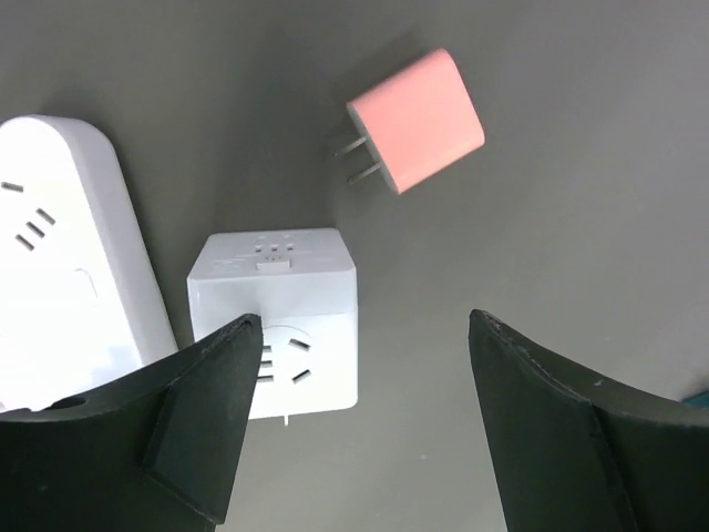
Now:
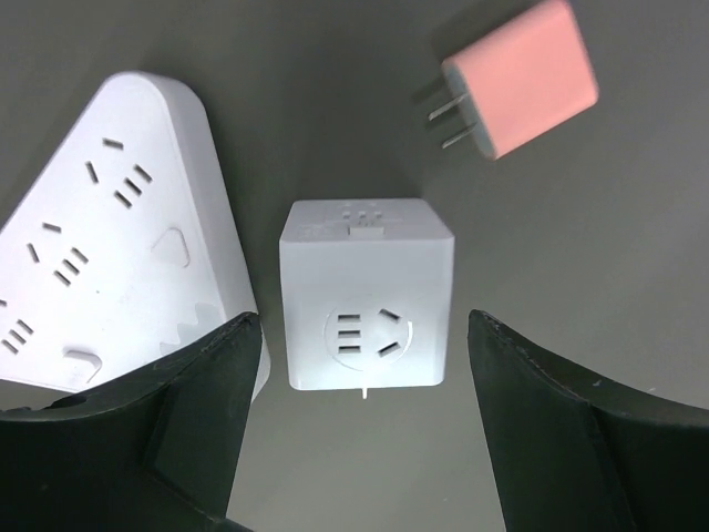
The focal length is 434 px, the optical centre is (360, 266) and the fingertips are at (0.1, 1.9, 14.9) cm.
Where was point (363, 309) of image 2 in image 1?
[274, 340]
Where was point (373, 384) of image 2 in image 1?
[293, 410]
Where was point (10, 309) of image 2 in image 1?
out of view
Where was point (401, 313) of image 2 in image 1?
[310, 342]
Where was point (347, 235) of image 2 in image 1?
[254, 270]
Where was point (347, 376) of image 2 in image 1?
[265, 404]
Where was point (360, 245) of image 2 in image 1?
[267, 279]
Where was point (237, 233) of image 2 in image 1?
[152, 269]
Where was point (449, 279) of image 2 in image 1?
[354, 308]
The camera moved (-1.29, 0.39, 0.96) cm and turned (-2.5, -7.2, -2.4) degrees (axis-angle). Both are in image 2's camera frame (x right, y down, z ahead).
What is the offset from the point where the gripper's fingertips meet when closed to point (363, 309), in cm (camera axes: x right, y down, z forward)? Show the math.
Same point in image 1: (274, 340)
Lens distortion: small
With the camera's turn undone = (274, 340) rotated by (2.5, 7.2, 2.4) degrees = (327, 317)
Parallax in x = 327 - 363 = -36 px
Pixels from centre = 327 - 360 = -33 px
Depth = (focal length * move right - pixels from centre * move ahead) / parallax = (434 * (-1.29) - (-33) * 0.96) / (-36) = (-559.86 - (-31.68)) / (-36) = -528.18 / (-36) = 14.7 cm
Right of the camera = (x - centre x) * depth / focal length = (363 - 360) * 14.7 / 434 = 0.1 cm
Down from the camera = (y - centre y) * depth / focal length = (309 - 266) * 14.7 / 434 = 1.5 cm
From the fingertips = (right, down, depth) - fingertips = (0.1, 1.5, 14.7) - (0.1, 1.9, 14.9) = (0.0, -0.4, -0.2) cm
Between the fingers? yes
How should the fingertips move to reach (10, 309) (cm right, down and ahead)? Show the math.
Same point in image 1: out of view, so can't triangulate
Estimated depth ~ 16.8 cm
Right of the camera ~ -13.7 cm
Down from the camera ~ 1.7 cm
From the fingertips = (right, down, depth) - fingertips = (-13.7, 1.7, 16.8) - (0.1, 1.9, 14.9) = (-13.8, -0.2, 1.9) cm
Between the fingers? no
